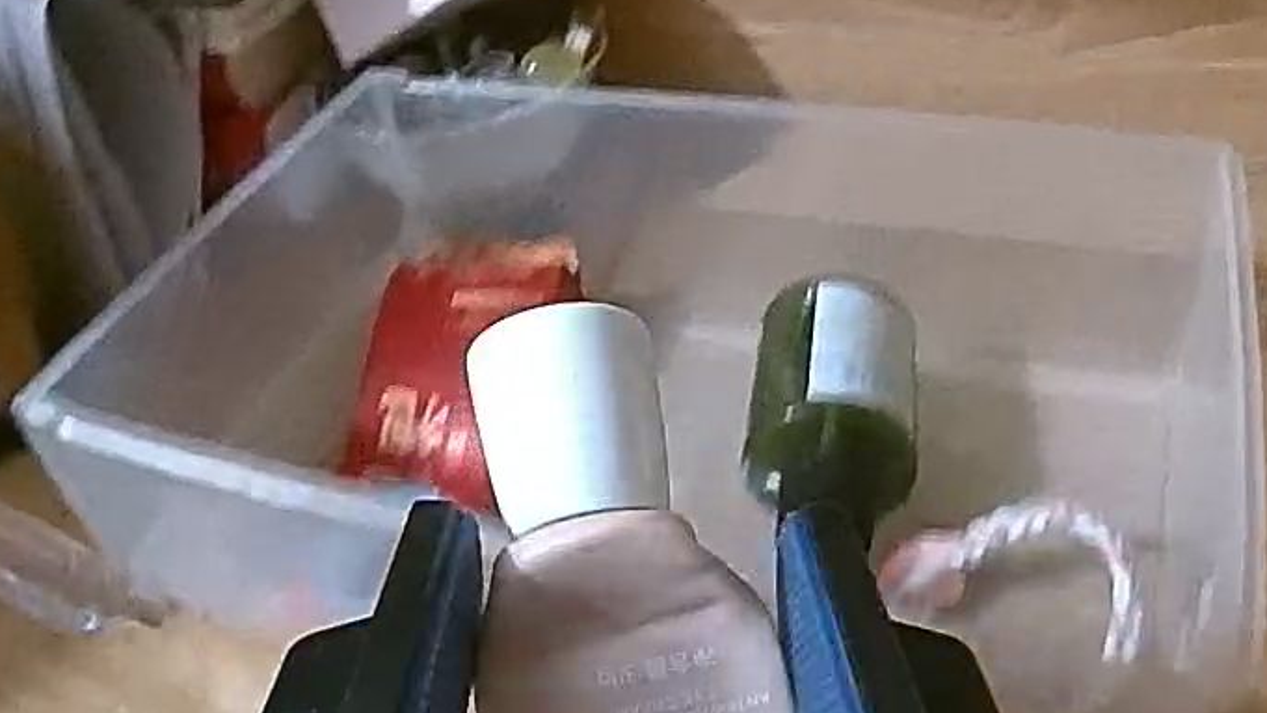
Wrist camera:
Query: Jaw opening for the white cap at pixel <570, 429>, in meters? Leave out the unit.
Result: 0.020
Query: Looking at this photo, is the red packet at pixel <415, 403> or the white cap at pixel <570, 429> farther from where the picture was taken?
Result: red packet
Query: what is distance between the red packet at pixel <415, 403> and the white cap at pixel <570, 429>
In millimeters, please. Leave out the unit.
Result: 205
